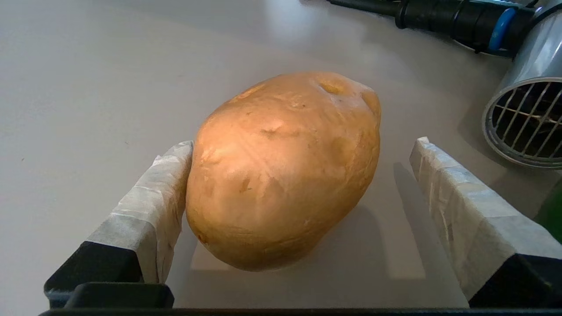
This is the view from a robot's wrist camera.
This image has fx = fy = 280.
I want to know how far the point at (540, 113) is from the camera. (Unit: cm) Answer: From the viewpoint of this photo, the point at (540, 113) is 14.6 centimetres away.
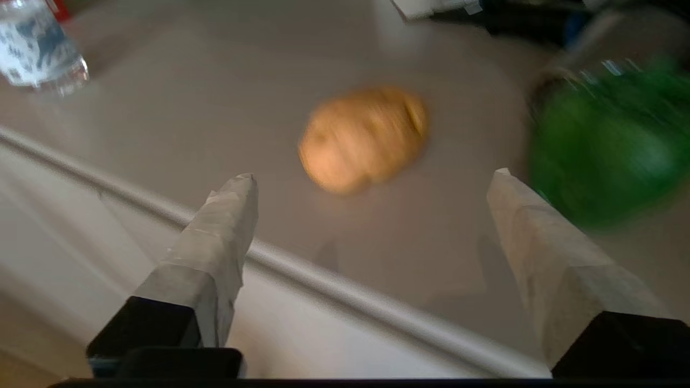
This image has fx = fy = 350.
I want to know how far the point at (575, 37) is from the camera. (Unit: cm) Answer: From the viewpoint of this photo, the point at (575, 37) is 30.2 centimetres away.
